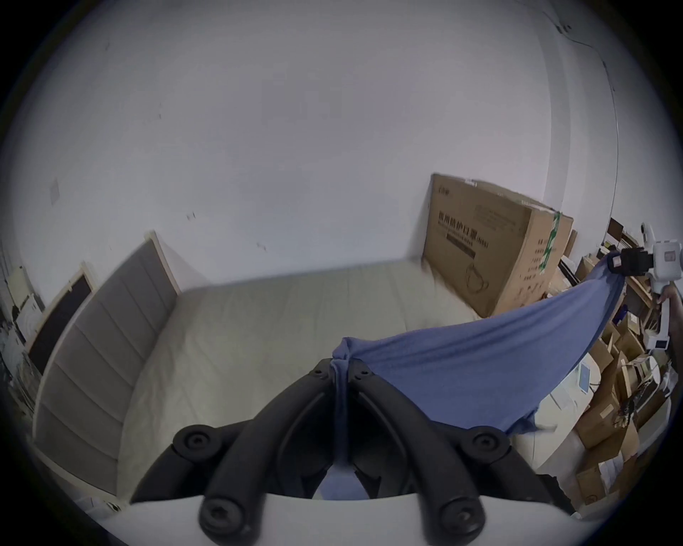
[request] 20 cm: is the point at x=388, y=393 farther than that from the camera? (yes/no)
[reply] No
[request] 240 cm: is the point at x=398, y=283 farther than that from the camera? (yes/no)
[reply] No
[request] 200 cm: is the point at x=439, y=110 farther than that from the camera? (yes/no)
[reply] No
